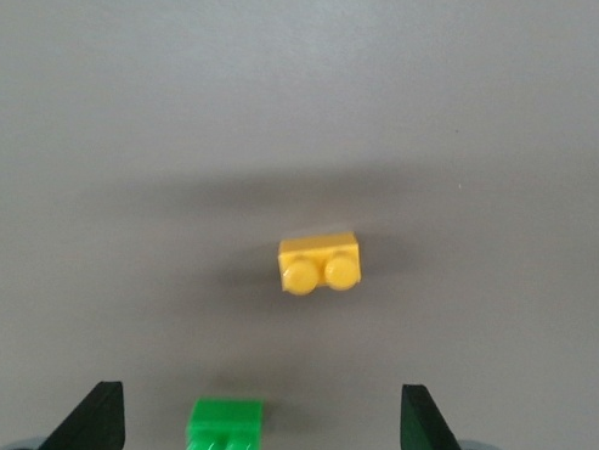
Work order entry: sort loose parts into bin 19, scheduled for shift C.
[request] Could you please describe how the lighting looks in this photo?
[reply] Soft and dim, with blurry shadows
[request] I want the one farther from the camera, the point at (28, 24) or the green brick @ (226, 431).
[reply] I'd go with the green brick @ (226, 431).
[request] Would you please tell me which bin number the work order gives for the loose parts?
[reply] Bin 19
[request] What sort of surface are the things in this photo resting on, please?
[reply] A plain, smooth grey surface
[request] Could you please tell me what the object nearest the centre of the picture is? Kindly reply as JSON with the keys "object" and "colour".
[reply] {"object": "toy building brick", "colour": "yellow"}
